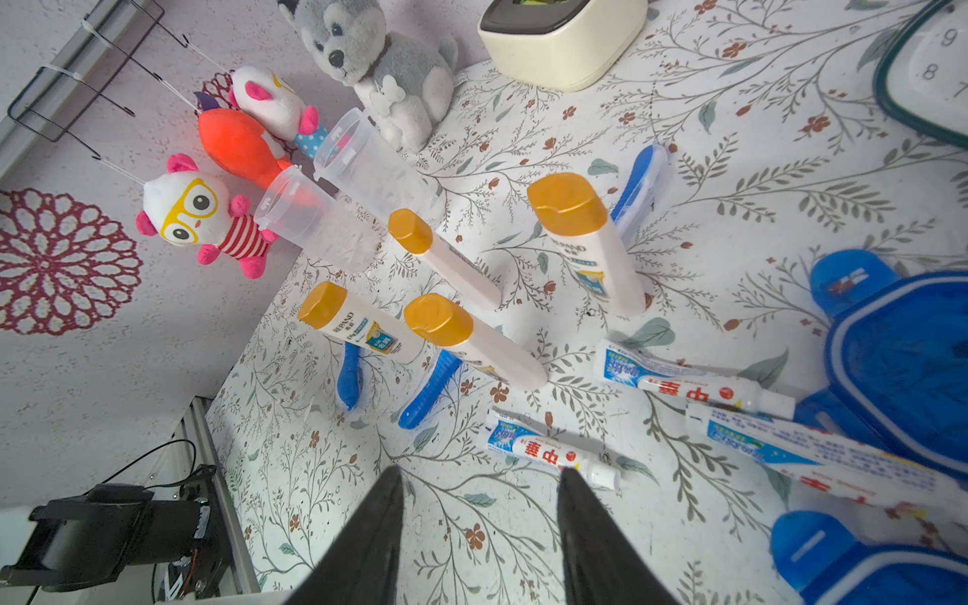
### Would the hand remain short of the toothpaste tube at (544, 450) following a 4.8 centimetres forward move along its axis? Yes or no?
Yes.

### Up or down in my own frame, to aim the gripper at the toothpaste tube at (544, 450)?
Down.

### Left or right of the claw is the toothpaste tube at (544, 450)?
Right.

